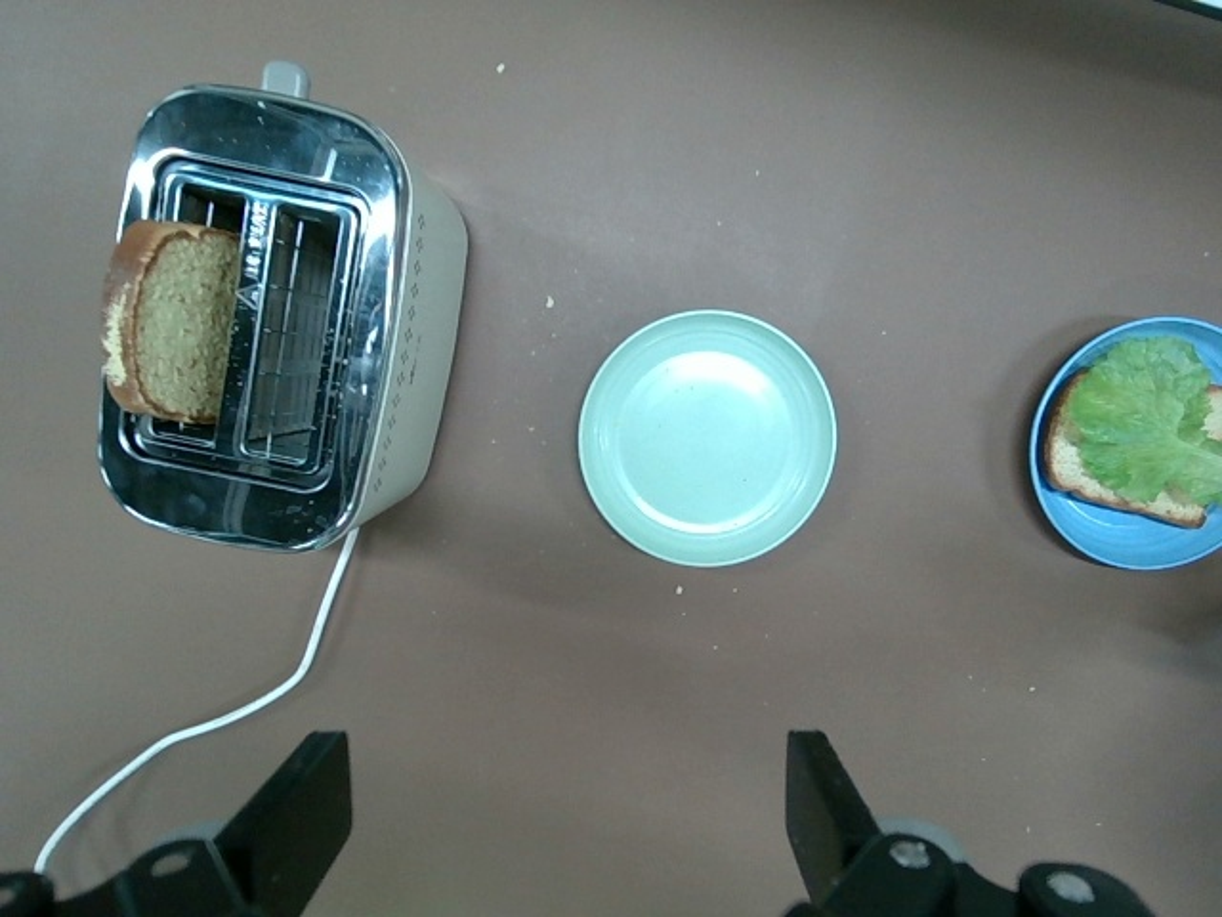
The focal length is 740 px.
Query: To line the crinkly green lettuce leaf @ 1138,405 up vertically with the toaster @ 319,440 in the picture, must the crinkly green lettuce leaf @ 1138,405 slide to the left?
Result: Yes
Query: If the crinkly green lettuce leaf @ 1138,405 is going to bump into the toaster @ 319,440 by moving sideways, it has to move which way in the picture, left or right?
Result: Left
